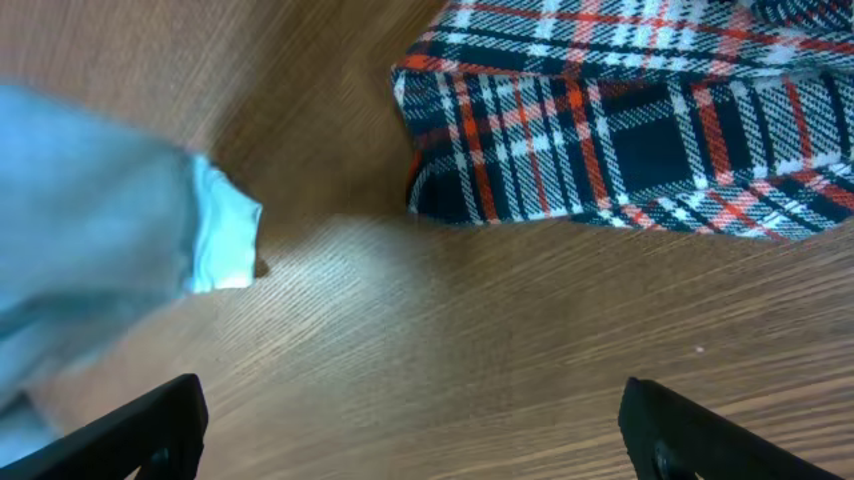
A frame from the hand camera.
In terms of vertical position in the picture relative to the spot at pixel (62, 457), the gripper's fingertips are further up.
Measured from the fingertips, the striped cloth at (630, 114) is 0.110 metres away.
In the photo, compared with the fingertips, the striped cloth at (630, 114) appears higher.
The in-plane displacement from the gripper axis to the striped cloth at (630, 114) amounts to 0.066 metres to the right and 0.050 metres up.
